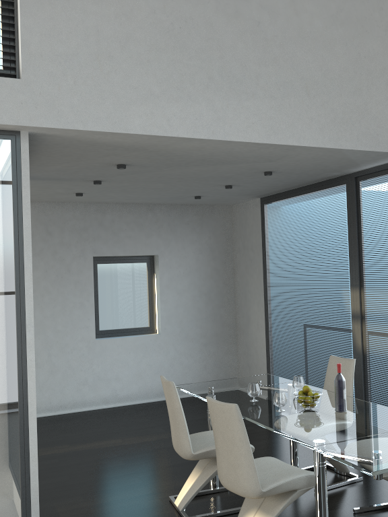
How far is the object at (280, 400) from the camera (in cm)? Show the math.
Edge pixels: (280, 389), (279, 411)
True size: about 15.4 cm
Apparent size = sqrt((280 - 279)^2 + (411 - 389)^2) = 22 px
Focal length: about 600 px
Distance = focal length * true size / apparent size = 600 * 15.4 / 22 = 420.0 cm
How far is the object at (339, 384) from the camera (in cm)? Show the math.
Edge pixels: (339, 363), (340, 412)
True size: about 33.8 cm
Apparent size = sqrt((340 - 339)^2 + (412 - 363)^2) = 49 px
Distance = focal length * true size / apparent size = 600 * 33.8 / 49 = 413.9 cm
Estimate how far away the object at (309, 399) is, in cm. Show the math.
Edge pixels: (293, 399), (320, 401)
True size: about 18.5 cm
Apparent size = sqrt((320 - 293)^2 + (401 - 399)^2) = 27 px
Distance = focal length * true size / apparent size = 600 * 18.5 / 27 = 411.1 cm
